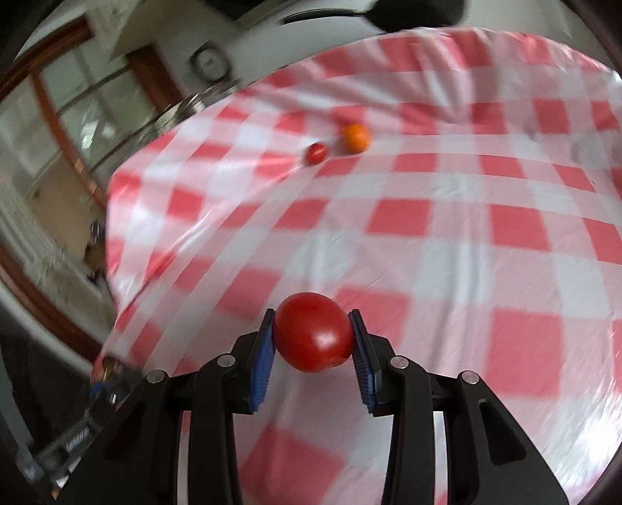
Give me the depth of the spot at (269, 462). Use millimetres. -> 104 mm
quick q: the spot at (358, 122) under 230 mm from the cam? Yes or no? -> No
200 mm: is the spot at (169, 138) farther than that from the camera? Yes or no? -> Yes
Estimate the distance from the camera to the spot at (321, 422). Use millimetres. -> 115 mm
